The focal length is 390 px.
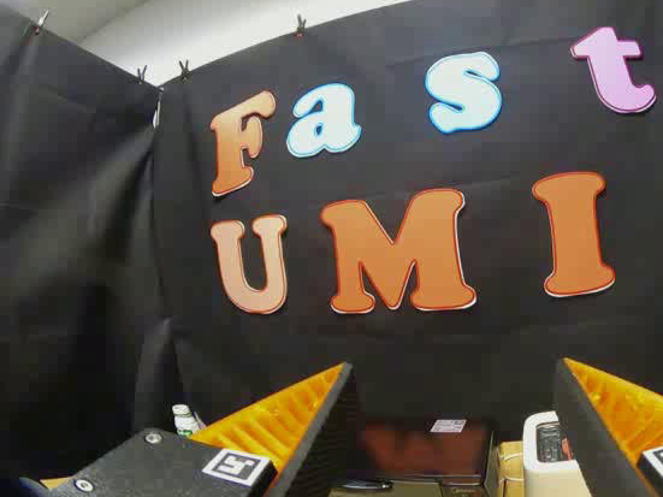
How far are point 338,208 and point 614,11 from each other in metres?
0.938

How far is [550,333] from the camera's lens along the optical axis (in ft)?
2.230

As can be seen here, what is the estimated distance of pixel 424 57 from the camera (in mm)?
873

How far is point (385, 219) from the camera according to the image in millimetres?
862

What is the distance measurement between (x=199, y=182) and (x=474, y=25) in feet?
3.132

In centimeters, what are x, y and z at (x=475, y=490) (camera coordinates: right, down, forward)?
(12.5, 31.0, 33.4)

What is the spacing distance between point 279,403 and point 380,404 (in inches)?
31.73

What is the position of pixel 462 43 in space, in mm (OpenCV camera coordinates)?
(299, -593, 827)

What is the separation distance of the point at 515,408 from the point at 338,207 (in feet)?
2.120

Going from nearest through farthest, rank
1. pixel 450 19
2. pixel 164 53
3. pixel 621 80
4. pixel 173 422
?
pixel 621 80, pixel 450 19, pixel 173 422, pixel 164 53

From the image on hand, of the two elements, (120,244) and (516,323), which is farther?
(120,244)

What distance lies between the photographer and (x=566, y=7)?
700mm

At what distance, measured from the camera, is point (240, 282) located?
3.487 ft

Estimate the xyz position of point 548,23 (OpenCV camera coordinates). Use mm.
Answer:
(503, -653, 722)

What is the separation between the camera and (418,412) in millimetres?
800

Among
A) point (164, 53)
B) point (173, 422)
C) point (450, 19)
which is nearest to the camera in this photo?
point (450, 19)

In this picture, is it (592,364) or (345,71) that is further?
(345,71)

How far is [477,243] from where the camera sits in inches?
30.02

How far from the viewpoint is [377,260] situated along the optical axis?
2.828 feet

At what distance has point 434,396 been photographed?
30.87 inches

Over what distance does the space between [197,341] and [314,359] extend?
42.0cm

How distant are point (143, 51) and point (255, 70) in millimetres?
1714

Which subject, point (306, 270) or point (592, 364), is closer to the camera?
point (592, 364)
